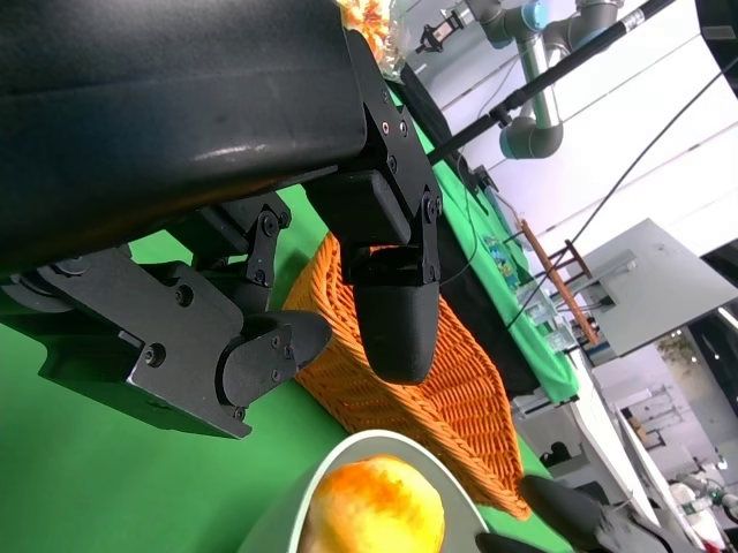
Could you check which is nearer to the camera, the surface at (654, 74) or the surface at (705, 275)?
the surface at (705, 275)
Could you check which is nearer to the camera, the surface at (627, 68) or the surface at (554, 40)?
the surface at (554, 40)
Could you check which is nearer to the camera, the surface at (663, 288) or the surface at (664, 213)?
the surface at (663, 288)
